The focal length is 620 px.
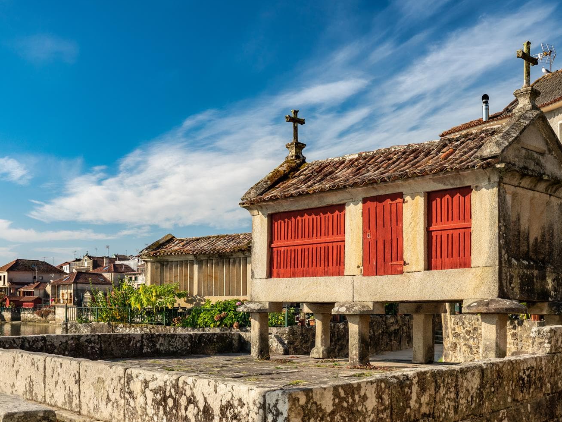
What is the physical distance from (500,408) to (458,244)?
279 cm

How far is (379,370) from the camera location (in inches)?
389

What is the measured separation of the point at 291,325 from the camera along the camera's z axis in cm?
1640

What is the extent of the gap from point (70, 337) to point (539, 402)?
27.2ft

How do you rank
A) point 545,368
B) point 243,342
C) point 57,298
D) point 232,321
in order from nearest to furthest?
point 545,368 → point 243,342 → point 232,321 → point 57,298

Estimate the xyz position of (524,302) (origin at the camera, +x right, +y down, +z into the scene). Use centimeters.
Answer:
(386, 145, 999)

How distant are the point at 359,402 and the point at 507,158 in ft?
16.7

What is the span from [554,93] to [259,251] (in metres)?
15.1

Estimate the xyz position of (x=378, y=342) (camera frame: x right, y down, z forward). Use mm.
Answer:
(2814, 3830, 18032)

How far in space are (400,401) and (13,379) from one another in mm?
5023

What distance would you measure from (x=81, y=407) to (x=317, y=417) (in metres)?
3.10

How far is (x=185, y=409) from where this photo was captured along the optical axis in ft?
16.8

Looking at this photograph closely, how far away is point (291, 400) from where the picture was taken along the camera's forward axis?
421 cm

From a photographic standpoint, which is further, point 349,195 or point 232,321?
point 232,321

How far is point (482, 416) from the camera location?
6384 millimetres

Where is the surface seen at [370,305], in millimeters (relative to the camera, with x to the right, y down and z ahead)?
(1435, 1511, 9947)

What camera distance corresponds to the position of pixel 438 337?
818 inches

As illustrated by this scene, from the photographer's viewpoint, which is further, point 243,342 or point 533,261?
point 243,342

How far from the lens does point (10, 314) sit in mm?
73577

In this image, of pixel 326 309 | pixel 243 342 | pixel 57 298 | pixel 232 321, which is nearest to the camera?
pixel 326 309

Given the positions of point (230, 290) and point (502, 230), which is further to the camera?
point (230, 290)

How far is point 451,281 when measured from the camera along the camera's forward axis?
8936 mm

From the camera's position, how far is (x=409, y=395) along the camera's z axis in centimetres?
535
